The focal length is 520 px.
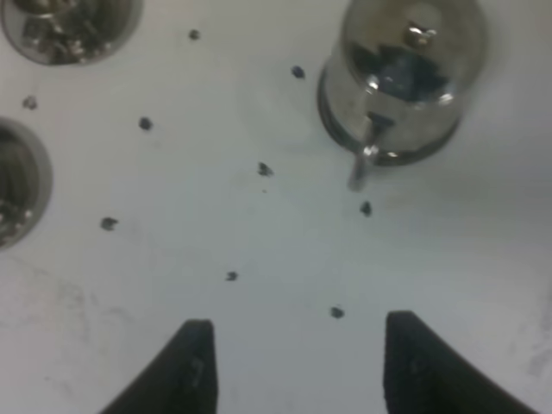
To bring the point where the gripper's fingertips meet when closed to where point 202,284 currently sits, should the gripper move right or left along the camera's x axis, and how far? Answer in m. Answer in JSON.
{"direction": "left", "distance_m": 0.051}

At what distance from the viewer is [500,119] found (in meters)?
0.346

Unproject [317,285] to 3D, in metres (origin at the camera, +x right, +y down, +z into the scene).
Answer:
(0.027, 0.048, 0.331)

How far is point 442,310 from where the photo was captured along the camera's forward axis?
325 millimetres

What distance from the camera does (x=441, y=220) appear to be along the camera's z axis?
0.335m

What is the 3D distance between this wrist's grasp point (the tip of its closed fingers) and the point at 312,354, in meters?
0.213

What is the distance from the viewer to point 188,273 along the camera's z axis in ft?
1.105

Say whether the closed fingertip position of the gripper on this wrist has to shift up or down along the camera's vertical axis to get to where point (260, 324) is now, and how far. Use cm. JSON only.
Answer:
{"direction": "down", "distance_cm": 4.2}

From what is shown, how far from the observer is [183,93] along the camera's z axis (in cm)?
36.0

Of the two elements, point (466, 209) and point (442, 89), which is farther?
point (466, 209)

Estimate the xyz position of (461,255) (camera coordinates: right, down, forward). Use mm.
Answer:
(118, 29, 330)

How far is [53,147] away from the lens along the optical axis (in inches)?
14.05

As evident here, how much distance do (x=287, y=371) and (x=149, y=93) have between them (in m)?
0.207

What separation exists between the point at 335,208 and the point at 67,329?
0.188 metres

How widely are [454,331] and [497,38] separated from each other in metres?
0.199

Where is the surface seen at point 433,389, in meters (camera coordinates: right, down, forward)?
(0.028, 0.031, 0.092)

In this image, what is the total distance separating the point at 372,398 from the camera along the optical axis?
31.7cm

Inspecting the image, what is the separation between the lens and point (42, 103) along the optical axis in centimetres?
36.3

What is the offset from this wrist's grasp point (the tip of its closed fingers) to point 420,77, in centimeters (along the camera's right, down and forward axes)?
(6.5, -9.4, 13.2)

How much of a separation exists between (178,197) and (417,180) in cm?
15.8

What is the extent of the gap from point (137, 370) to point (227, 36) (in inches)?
9.11

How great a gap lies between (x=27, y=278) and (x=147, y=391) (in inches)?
11.43

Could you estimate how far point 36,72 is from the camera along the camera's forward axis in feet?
1.206

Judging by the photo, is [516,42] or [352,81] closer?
[352,81]

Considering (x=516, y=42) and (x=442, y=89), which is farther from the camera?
(x=516, y=42)
